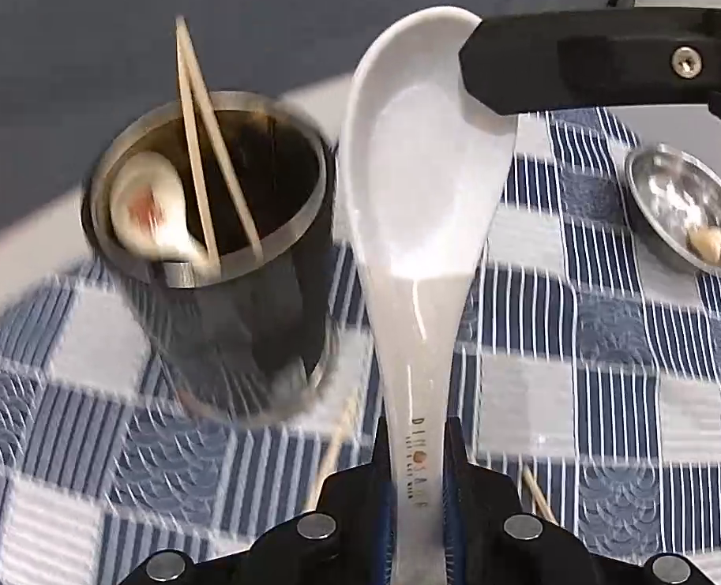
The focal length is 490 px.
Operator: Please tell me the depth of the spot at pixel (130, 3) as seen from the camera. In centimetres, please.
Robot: It's roughly 27.2 cm from the lens.
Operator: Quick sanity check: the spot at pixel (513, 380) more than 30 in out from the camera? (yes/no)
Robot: No.
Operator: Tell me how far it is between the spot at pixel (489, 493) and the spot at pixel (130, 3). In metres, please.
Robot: The distance is about 0.360 m.
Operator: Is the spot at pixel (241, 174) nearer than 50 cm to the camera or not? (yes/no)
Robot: Yes.
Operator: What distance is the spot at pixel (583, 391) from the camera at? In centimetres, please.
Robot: Roughly 32.0 cm from the viewpoint.
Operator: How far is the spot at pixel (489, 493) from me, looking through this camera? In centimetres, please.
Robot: Maybe 8.9 cm.
